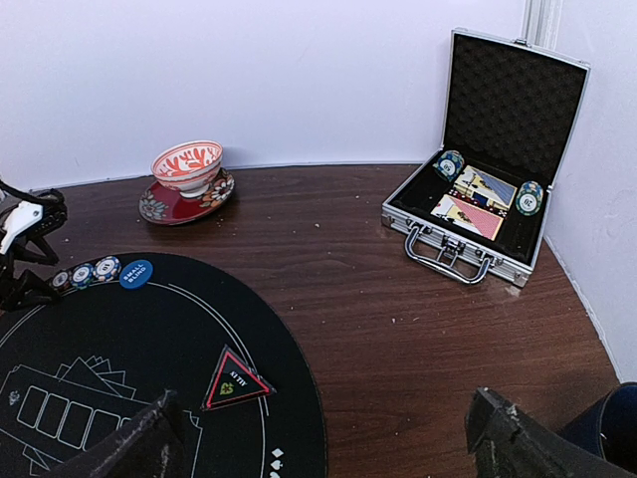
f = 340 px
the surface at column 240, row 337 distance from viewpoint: 320mm
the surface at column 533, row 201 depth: 430mm
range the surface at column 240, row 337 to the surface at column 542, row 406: 306mm
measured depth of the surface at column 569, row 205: 425mm
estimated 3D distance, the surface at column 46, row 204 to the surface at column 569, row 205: 707mm
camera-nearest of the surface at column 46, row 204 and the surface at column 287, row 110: the surface at column 46, row 204
